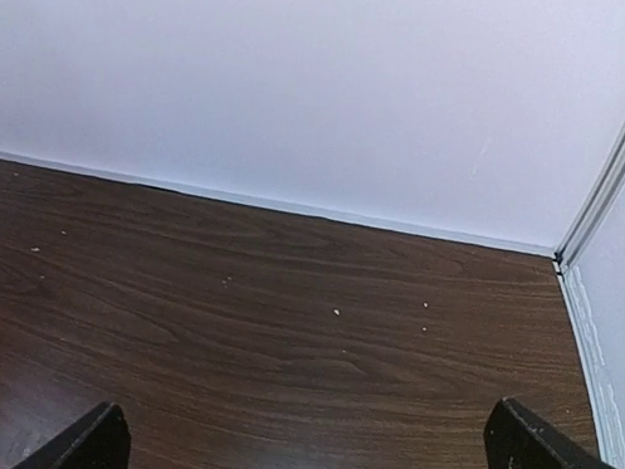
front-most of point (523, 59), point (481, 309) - Point (523, 59).
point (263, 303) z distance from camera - 49.4 centimeters.
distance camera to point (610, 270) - 51.2 centimeters.
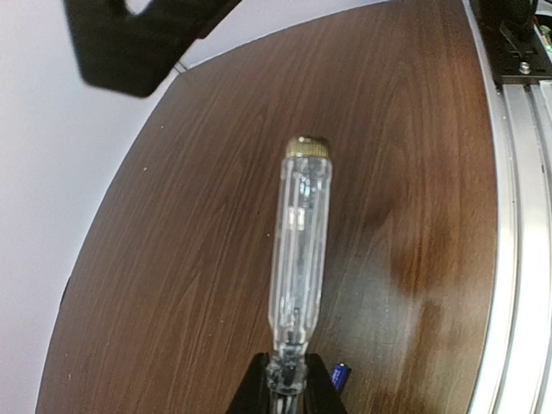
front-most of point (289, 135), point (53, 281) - Point (289, 135).
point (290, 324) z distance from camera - 7.5 centimeters.
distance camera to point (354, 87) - 31.0 centimeters.
